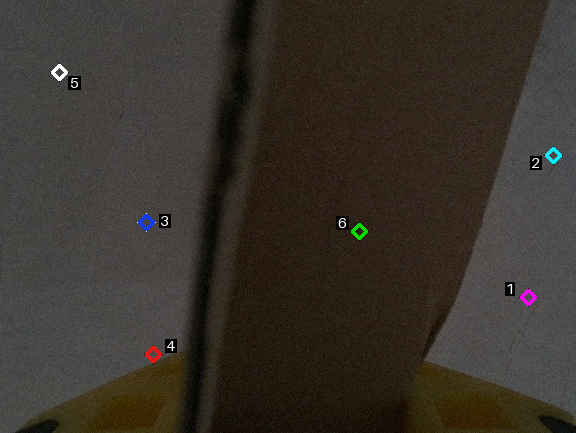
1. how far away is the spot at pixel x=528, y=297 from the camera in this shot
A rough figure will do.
~22 cm
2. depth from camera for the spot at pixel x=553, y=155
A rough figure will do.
~20 cm
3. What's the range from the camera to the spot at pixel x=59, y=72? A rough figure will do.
~18 cm
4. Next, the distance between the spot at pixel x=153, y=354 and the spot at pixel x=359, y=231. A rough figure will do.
~18 cm
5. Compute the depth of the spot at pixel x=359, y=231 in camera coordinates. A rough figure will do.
~6 cm
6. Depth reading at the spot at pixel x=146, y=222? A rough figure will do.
~20 cm
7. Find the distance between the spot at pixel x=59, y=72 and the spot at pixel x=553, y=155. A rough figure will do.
~24 cm
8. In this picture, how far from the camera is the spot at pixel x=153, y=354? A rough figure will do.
~21 cm
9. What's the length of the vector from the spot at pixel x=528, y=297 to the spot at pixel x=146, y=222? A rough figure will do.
~21 cm
